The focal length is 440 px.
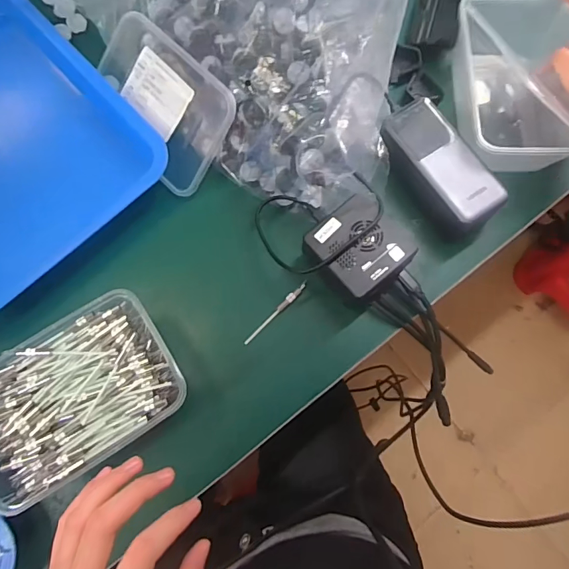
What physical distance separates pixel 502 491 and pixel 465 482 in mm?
80

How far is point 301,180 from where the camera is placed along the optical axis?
430mm

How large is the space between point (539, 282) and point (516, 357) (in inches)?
8.10

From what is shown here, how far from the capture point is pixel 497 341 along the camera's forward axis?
120.5cm

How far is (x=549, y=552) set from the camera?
0.989m

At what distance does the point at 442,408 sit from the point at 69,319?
1.173 feet

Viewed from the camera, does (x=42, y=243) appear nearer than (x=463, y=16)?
No

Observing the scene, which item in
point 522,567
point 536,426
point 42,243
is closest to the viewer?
point 42,243

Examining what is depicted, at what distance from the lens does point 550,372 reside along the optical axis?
3.719ft

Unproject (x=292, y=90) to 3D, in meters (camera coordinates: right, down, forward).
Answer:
(0.007, -0.184, 0.422)

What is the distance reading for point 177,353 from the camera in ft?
1.414

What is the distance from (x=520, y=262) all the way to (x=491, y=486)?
56.2 centimetres

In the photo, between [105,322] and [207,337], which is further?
[207,337]

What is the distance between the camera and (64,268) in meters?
0.427

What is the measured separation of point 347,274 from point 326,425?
0.302 metres

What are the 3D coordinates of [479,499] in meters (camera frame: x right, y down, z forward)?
(0.450, 0.498, 1.028)

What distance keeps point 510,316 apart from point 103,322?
1.116m

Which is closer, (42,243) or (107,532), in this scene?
(107,532)

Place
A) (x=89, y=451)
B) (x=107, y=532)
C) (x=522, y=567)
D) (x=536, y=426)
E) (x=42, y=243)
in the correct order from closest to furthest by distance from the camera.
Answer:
(x=107, y=532), (x=89, y=451), (x=42, y=243), (x=522, y=567), (x=536, y=426)

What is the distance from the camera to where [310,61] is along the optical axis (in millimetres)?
425

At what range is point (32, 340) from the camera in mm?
366

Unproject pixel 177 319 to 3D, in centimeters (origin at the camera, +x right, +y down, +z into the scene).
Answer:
(-10.6, 3.5, 44.0)

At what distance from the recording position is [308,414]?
2.021 ft
